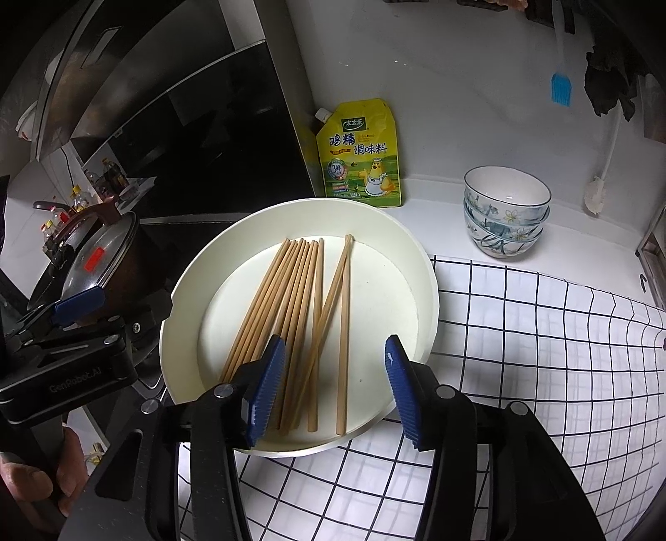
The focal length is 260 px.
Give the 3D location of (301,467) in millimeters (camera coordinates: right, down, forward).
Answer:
(-32, 180, 202)

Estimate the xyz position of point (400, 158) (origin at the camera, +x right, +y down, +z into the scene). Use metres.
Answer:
(0.104, -0.199, 0.364)

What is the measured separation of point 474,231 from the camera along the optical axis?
0.283 m

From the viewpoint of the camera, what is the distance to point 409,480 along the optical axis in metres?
0.177

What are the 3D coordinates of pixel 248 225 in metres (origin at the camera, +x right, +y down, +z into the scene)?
(-0.116, -0.078, 0.325)

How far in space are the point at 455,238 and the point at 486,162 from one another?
136 millimetres

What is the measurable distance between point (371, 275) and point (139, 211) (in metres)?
0.897

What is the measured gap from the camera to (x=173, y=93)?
0.270 m

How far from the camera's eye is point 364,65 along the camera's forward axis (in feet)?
0.844

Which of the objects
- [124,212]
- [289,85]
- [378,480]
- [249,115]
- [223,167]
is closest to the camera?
[378,480]

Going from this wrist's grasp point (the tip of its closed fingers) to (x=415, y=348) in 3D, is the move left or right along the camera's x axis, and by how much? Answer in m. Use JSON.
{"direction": "right", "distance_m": 0.077}

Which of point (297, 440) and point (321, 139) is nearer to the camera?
point (297, 440)

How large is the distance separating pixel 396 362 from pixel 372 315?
17.3 cm

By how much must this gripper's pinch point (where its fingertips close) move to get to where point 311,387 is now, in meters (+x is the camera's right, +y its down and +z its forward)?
(-0.023, 0.062, 0.100)

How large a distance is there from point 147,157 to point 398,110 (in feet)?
1.752

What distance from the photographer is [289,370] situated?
240mm

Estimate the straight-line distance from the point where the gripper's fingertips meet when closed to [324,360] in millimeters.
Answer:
124

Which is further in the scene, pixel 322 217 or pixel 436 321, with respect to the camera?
pixel 322 217

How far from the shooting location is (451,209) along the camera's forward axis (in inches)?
14.69

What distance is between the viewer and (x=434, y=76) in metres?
0.239

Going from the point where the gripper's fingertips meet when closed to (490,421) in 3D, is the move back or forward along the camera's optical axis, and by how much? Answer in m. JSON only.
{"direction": "back", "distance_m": 0.070}

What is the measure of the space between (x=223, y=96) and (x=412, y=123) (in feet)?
0.906

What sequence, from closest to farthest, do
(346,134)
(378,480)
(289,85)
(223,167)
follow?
(378,480)
(289,85)
(346,134)
(223,167)

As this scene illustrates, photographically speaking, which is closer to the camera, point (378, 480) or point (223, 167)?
point (378, 480)

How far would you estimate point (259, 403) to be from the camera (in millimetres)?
73

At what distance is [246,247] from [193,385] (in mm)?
197

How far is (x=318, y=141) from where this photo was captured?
358 mm
